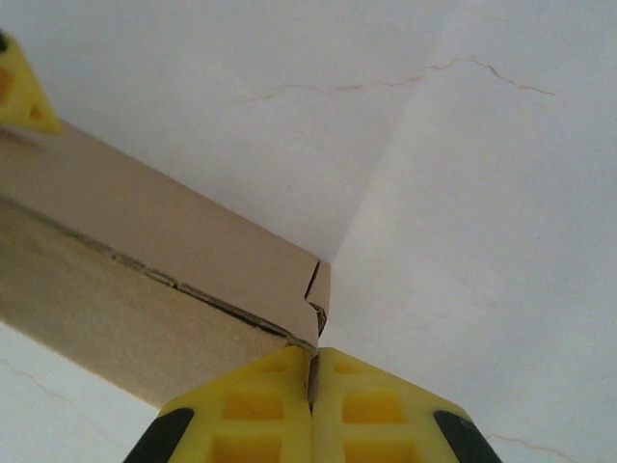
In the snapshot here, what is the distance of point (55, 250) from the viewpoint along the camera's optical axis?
0.12 m

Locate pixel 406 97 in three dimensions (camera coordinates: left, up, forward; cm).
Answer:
(-7.1, 9.5, 26.9)

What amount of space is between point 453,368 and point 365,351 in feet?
0.20

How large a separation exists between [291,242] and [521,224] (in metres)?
0.16

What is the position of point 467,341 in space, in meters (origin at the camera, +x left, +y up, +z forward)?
(-0.113, -0.078, 0.265)

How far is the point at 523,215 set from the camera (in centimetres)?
26.4

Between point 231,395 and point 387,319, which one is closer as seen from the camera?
point 231,395

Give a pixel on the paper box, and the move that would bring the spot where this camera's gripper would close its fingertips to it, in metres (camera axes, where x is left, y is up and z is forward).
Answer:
(146, 280), offset (0.050, 0.019, 0.021)

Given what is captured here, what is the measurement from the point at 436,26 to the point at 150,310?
0.883 feet

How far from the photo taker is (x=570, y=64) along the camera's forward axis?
0.26m

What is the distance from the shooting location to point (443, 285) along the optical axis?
0.27 m

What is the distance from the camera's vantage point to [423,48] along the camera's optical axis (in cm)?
26.9

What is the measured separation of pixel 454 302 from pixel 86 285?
231 millimetres

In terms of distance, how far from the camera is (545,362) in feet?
0.86

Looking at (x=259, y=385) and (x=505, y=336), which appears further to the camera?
(x=505, y=336)

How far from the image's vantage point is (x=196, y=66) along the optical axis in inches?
10.90

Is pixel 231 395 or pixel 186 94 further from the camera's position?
pixel 186 94

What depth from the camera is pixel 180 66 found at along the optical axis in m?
0.28
